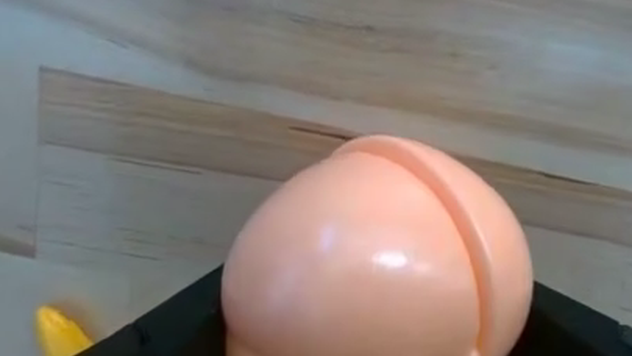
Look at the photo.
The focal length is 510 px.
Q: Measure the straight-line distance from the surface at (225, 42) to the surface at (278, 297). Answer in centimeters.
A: roughly 5.2 centimeters
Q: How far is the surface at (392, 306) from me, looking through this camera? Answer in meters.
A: roughly 0.072 meters
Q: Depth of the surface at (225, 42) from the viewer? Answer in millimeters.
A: roughly 100 millimeters
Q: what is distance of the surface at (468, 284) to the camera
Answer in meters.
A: roughly 0.075 meters
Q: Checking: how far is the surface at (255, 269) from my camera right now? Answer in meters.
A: roughly 0.079 meters
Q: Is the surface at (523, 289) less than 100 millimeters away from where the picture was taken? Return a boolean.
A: true
